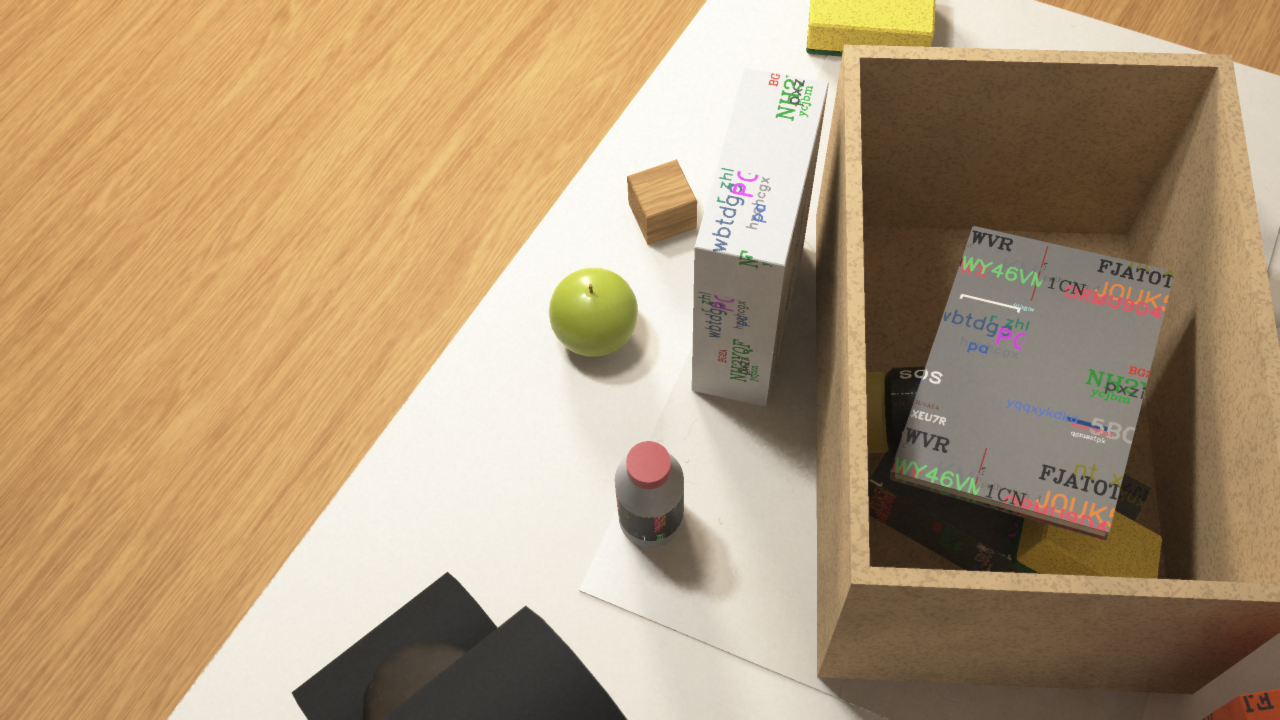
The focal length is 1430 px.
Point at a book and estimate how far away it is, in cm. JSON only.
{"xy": [1035, 381], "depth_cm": 93.1}
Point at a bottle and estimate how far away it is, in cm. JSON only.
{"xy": [650, 495], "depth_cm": 97.2}
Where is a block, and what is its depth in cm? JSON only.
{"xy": [662, 201], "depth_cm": 113.1}
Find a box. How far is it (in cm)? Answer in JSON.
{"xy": [754, 234], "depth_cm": 91.1}
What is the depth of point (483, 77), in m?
2.094
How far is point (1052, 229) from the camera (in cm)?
115.1
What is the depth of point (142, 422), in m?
1.862
